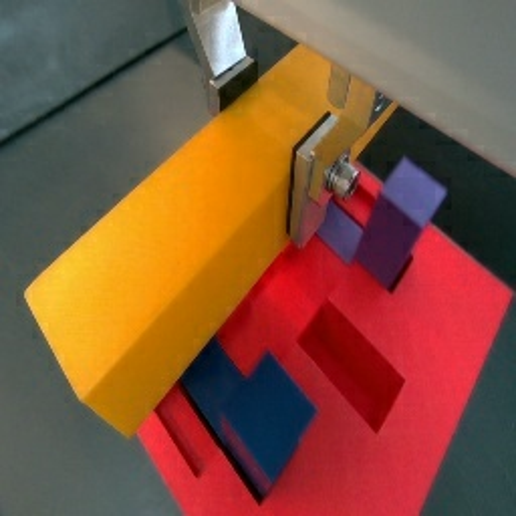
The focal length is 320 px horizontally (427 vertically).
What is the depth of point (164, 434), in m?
0.18
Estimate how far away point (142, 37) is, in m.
0.42
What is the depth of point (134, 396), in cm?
10.0
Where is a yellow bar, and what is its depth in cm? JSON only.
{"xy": [136, 299], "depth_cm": 9.1}
